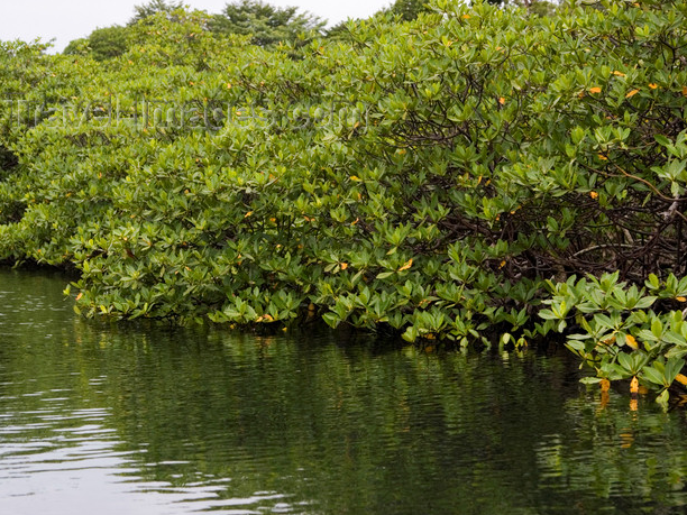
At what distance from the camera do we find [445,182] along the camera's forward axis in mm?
9698

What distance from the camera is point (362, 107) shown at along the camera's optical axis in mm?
9271

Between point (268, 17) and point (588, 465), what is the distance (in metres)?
47.0

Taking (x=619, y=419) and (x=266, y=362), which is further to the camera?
(x=266, y=362)

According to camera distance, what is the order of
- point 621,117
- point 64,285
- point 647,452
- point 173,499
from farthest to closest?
point 64,285
point 621,117
point 647,452
point 173,499

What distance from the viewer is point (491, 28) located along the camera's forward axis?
957 cm

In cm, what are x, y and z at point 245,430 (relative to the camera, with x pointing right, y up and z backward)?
(-64, -112, -608)

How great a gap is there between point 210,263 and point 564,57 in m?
4.50

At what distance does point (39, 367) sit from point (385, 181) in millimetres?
3904

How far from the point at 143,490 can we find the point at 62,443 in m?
1.17

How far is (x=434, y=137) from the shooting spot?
9.43m

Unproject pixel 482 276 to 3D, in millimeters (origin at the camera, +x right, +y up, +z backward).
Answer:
(1335, -184, -9037)

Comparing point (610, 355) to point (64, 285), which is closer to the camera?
point (610, 355)

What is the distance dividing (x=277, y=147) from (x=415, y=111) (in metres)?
2.41

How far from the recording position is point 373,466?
5193 mm

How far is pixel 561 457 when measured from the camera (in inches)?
211

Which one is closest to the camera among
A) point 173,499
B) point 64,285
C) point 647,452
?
point 173,499

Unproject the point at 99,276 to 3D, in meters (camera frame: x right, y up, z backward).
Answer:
(-3.08, -0.24, -11.77)

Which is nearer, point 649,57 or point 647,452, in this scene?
point 647,452

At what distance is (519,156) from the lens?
27.8 ft

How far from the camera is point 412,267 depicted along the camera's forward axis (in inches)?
382

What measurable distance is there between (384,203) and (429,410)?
3.14 m

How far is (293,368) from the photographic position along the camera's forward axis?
27.6 ft
